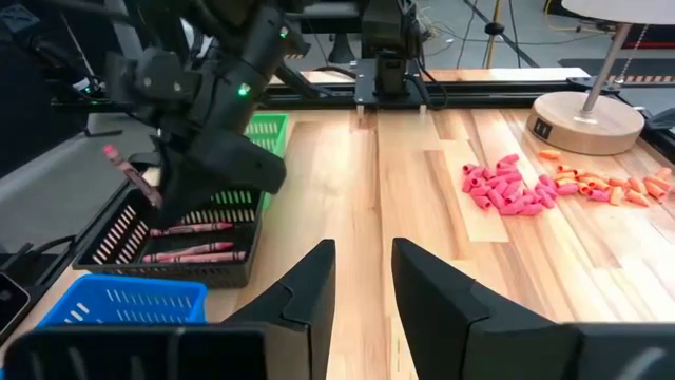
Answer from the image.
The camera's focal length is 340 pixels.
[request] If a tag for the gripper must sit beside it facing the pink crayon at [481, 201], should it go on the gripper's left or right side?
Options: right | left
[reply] right
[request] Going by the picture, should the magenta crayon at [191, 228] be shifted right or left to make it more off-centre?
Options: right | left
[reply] left
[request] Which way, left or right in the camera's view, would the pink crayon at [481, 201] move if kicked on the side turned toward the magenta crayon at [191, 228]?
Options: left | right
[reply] right
